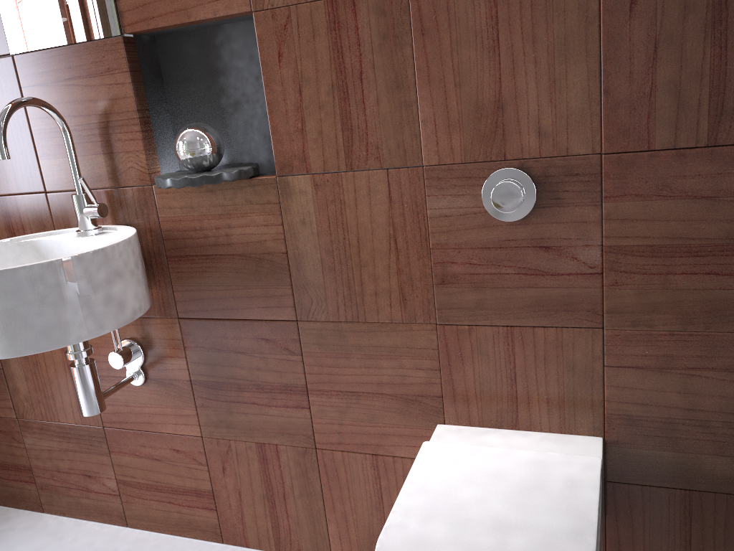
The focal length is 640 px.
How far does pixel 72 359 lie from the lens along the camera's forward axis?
1.41 metres

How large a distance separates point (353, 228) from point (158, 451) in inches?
33.4

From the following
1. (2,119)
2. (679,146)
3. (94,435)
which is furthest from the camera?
(94,435)

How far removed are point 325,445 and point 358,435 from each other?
89 millimetres

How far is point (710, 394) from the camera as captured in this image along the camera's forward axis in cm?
113

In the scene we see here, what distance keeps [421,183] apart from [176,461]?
0.99 meters

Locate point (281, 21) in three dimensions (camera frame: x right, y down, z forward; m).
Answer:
(-0.16, -0.48, 1.21)

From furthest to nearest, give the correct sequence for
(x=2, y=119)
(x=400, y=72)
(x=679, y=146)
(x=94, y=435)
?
(x=94, y=435), (x=2, y=119), (x=400, y=72), (x=679, y=146)

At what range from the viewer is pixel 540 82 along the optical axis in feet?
3.55

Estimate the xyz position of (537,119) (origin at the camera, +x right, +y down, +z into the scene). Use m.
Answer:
(0.30, -0.27, 1.10)

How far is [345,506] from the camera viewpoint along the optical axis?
1.50m

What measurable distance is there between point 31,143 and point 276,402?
2.78 feet

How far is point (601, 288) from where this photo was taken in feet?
3.76

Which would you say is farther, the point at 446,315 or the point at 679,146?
the point at 446,315

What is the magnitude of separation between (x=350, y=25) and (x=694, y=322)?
2.66 ft

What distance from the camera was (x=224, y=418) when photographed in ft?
5.09

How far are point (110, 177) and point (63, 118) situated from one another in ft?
0.51

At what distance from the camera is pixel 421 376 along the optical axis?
1332 mm

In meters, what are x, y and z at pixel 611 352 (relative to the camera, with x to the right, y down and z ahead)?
(0.45, 0.14, 1.17)

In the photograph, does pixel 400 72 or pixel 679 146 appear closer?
pixel 679 146

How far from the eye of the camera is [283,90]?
4.11ft

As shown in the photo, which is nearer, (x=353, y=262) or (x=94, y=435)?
(x=353, y=262)

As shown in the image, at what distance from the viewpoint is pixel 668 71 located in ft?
3.31
